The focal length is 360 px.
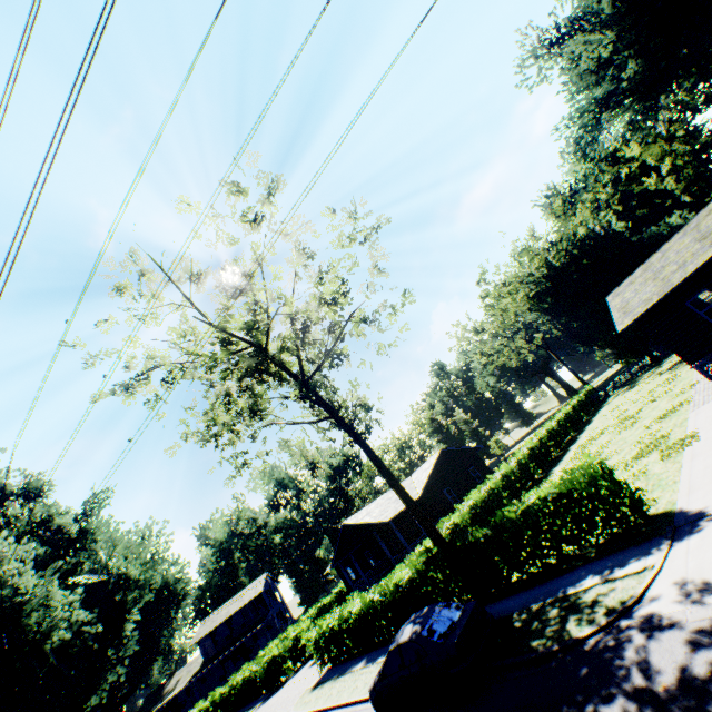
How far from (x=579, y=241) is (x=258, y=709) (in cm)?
5484

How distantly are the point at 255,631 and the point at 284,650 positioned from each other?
66.7ft

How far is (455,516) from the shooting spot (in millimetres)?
21797

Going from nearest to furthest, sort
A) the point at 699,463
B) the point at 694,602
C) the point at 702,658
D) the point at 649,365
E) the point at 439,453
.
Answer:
the point at 702,658 → the point at 694,602 → the point at 699,463 → the point at 439,453 → the point at 649,365

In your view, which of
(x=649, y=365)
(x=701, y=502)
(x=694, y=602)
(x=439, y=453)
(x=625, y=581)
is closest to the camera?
(x=694, y=602)

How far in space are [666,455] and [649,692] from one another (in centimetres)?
1055

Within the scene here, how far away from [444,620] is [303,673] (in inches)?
930

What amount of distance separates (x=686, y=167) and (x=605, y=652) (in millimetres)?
53214

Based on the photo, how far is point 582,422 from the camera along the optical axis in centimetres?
3981

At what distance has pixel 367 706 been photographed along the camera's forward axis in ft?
40.8

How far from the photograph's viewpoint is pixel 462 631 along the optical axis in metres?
8.94

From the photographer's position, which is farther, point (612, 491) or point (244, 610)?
point (244, 610)

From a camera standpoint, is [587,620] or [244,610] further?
[244,610]

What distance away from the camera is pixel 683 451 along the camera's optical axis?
12.6 m

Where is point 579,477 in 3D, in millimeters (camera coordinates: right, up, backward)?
(6486, -3542, -10352)

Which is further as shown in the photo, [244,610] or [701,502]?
[244,610]

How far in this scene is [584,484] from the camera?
10188 millimetres

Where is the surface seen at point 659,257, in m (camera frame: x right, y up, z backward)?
(18.06, 5.86, -21.20)

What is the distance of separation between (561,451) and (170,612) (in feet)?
241

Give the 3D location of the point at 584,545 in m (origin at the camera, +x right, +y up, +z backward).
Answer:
(7.38, -6.12, -11.49)

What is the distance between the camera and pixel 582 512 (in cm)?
1044

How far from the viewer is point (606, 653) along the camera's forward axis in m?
6.66

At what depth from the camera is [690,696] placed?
16.0 ft
